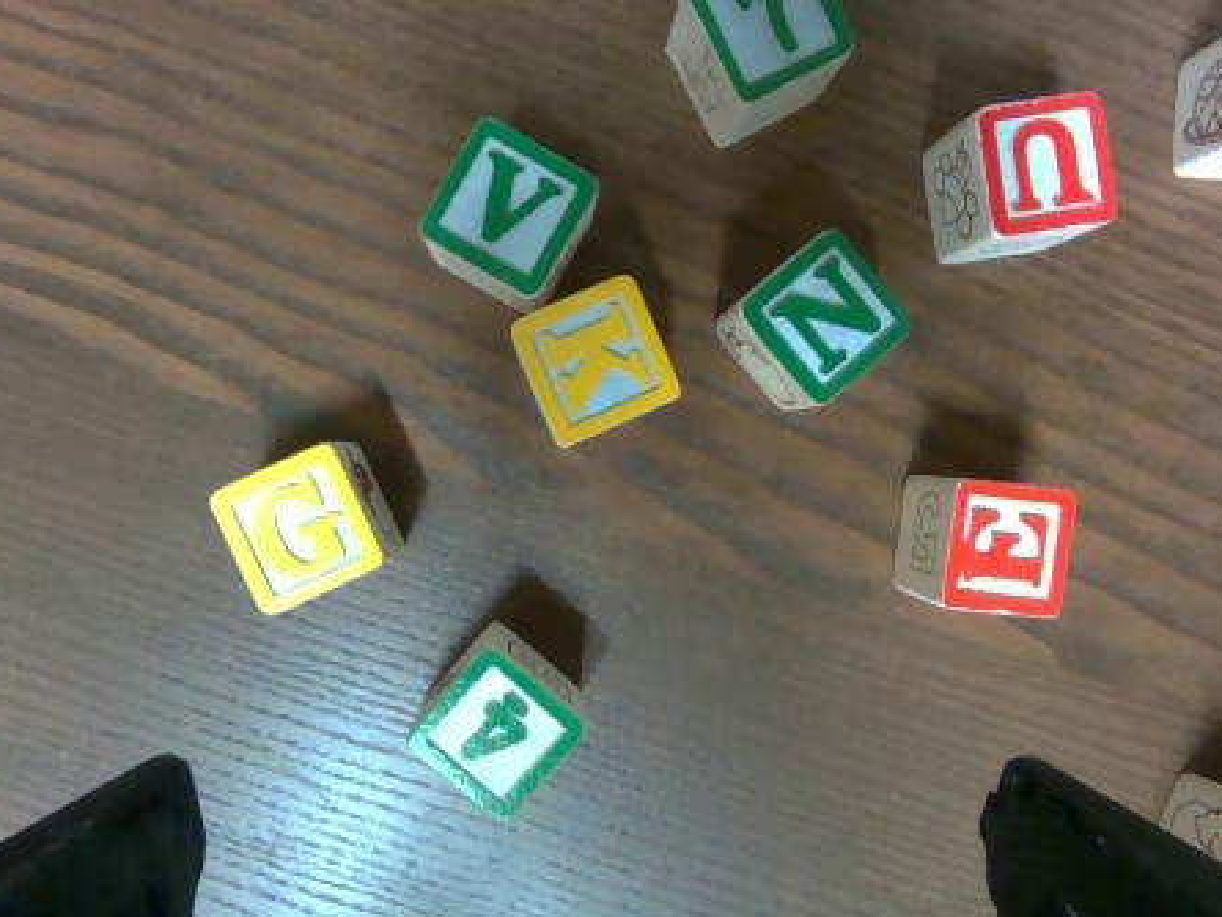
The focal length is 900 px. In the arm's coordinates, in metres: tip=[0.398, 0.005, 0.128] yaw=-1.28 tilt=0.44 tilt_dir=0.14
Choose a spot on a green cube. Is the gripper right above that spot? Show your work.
Green cube: pixel (514, 204)
Where the gripper would land: (544, 615)
Error right in the picture ≈ -0.008 m
Error up in the picture ≈ 0.095 m
Picture right, in the arm's axes = (cos(yaw), sin(yaw)) = (cos(-1.28), sin(-1.28)) = (0.287, -0.958)
Picture up, in the arm's axes = (-sin(yaw), cos(yaw)) = (0.958, 0.287)
Move = error right · picture right + error up · picture up = -0.008 · (0.287, -0.958) + 0.095 · (0.958, 0.287) = (0.089, 0.035) m
Target = tip + move = (0.398, 0.005) + (0.089, 0.035) = (0.487, 0.040) m
Length of the move = √(0.089² + 0.035²) = 0.096 m
Lined up (within 0.02 m)? 0.096 ≥ 0.02, so no
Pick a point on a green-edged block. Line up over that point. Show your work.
Green-edged block: pixel (498, 737)
Where the gripper would land: (544, 615)
Error right in the picture ≈ -0.011 m
Error up in the picture ≈ -0.023 m
Picture right, in the arm's axes = (cos(yaw), sin(yaw)) = (cos(-1.28), sin(-1.28)) = (0.287, -0.958)
Picture up, in the arm's axes = (-sin(yaw), cos(yaw)) = (0.958, 0.287)
Move = error right · picture right + error up · picture up = -0.011 · (0.287, -0.958) + (-0.023) · (0.958, 0.287) = (-0.025, 0.004) m
Target = tip + move = (0.398, 0.005) + (-0.025, 0.004) = (0.373, 0.009) m
Length of the move = √((-0.025)² + 0.004²) = 0.025 m
Lined up to begin with (within 0.02 m)? 0.025 ≥ 0.02, so no
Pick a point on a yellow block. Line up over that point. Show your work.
Yellow block: pixel (589, 344)
Where the gripper would land: (544, 615)
Error right in the picture ≈ 0.009 m
Error up in the picture ≈ 0.065 m
Picture right, in the arm's axes = (cos(yaw), sin(yaw)) = (cos(-1.28), sin(-1.28)) = (0.287, -0.958)
Picture up, in the arm's axes = (-sin(yaw), cos(yaw)) = (0.958, 0.287)
Move = error right · picture right + error up · picture up = 0.009 · (0.287, -0.958) + 0.065 · (0.958, 0.287) = (0.065, 0.010) m
Target = tip + move = (0.398, 0.005) + (0.065, 0.010) = (0.463, 0.015) m
Length of the move = √(0.065² + 0.010²) = 0.066 m
Lined up to begin with (within 0.02 m)? 0.066 ≥ 0.02, so no
